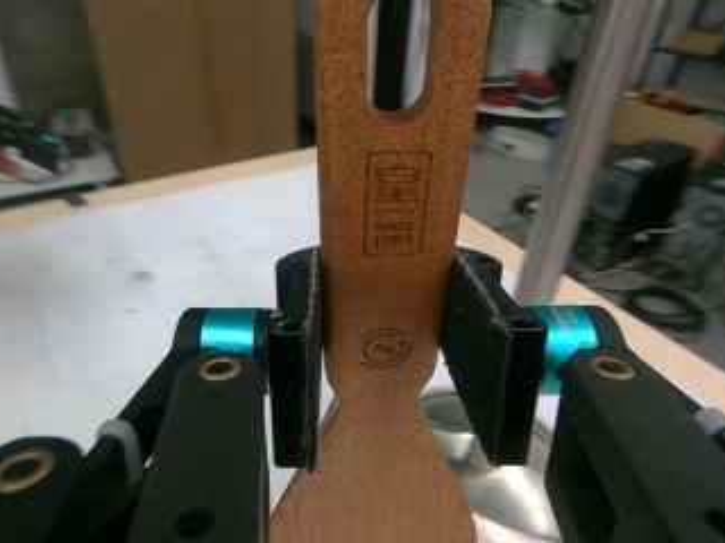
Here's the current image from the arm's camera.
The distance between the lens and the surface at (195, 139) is 1.98 meters.
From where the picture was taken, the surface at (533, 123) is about 2.91 meters away.
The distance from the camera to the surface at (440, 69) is 0.08 meters.
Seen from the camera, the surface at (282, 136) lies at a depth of 2.15 meters.
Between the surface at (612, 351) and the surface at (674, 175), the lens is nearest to the surface at (612, 351).
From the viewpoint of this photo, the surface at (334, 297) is 0.09 meters away.
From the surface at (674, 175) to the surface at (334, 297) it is 1.88 meters.
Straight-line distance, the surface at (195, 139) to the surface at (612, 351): 2.11 meters.
